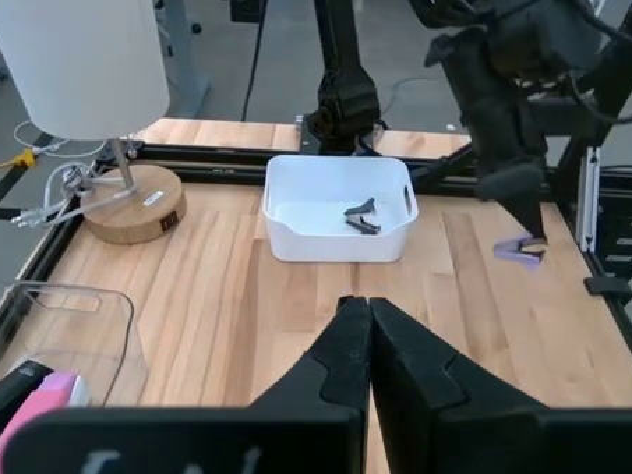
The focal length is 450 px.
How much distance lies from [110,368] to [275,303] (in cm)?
19.6

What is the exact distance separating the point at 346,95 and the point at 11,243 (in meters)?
1.69

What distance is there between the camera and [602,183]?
73.4cm

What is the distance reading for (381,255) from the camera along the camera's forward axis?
0.60 m

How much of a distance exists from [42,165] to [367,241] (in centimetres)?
208.6

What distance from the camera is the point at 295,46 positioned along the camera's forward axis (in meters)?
3.20

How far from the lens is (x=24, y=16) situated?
417mm

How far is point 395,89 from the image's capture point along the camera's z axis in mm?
2781

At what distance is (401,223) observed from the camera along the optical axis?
613 mm

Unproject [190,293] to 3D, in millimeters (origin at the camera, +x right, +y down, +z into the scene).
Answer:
(-157, 71, 569)

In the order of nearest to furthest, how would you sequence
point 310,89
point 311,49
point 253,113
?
point 253,113 < point 310,89 < point 311,49

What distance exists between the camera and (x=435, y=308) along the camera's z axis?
56.4 cm

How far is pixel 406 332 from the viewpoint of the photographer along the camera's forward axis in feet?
0.28

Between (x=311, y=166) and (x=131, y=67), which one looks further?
(x=311, y=166)

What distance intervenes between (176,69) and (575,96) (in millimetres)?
2512

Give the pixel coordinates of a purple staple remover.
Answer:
[518, 251]

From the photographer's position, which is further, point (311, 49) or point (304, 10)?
point (304, 10)

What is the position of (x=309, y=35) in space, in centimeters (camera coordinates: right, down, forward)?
(-5.1, -149.2, 335.7)
